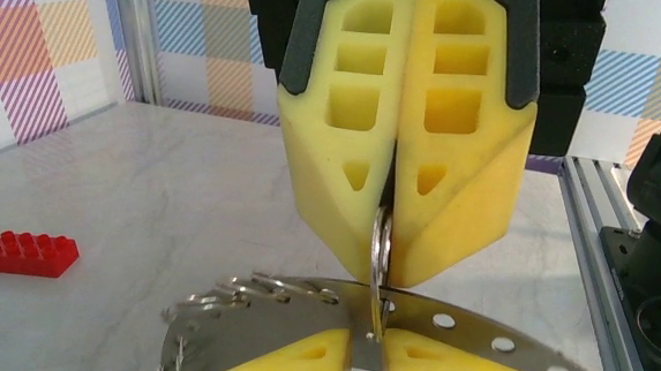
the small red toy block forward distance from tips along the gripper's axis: 248 mm
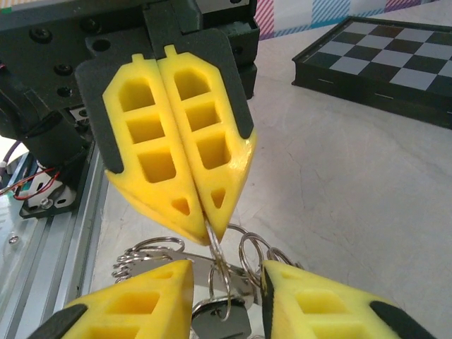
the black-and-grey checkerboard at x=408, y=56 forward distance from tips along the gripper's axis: 334 mm
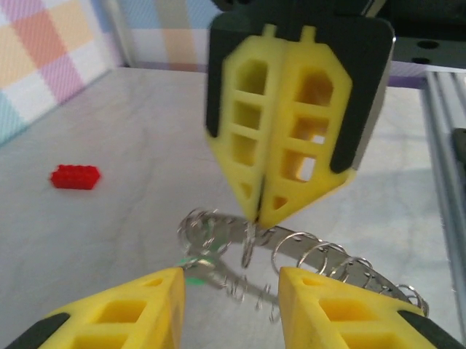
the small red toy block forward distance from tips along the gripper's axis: 307 mm
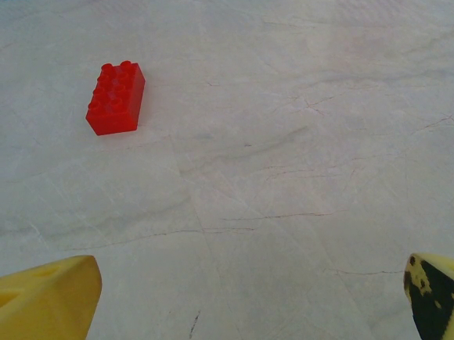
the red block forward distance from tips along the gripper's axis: 162 mm
